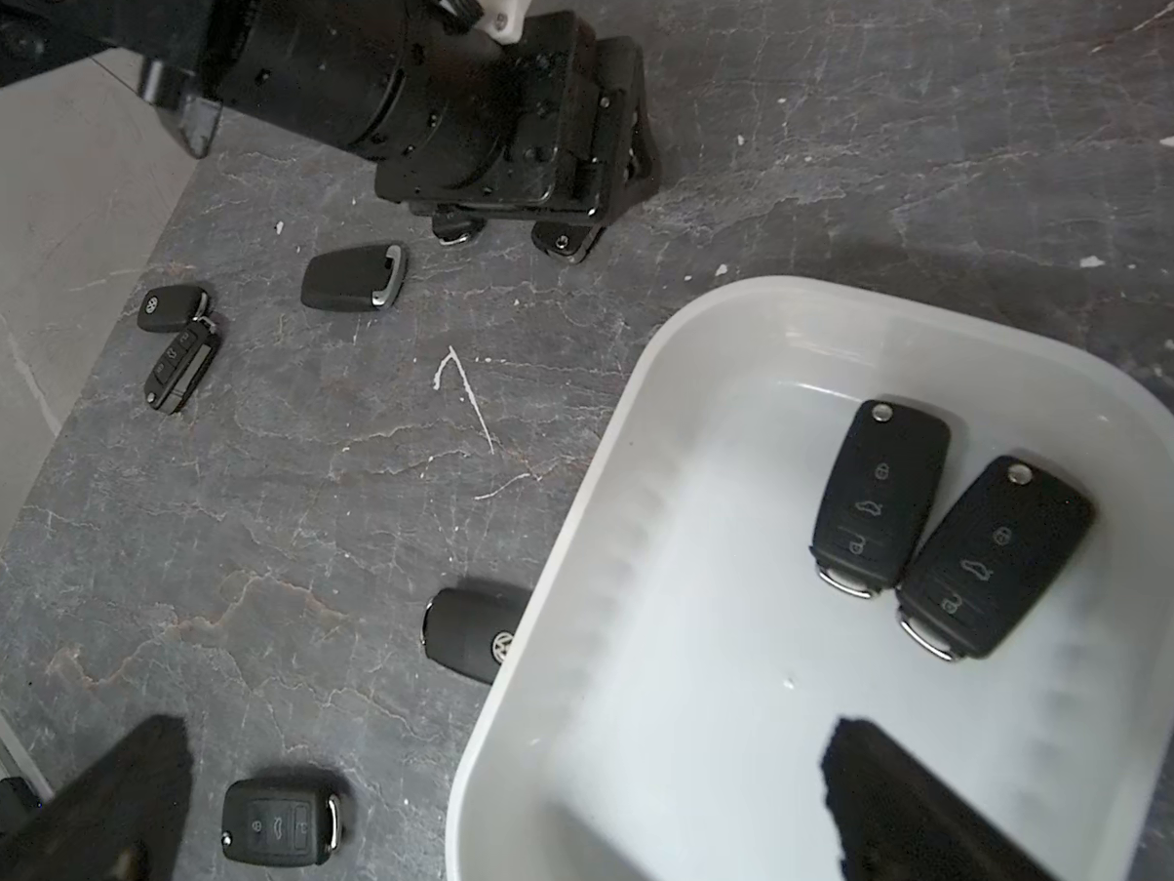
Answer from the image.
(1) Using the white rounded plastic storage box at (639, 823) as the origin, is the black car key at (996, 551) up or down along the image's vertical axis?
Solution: up
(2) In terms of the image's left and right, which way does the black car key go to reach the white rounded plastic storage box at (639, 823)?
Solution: left
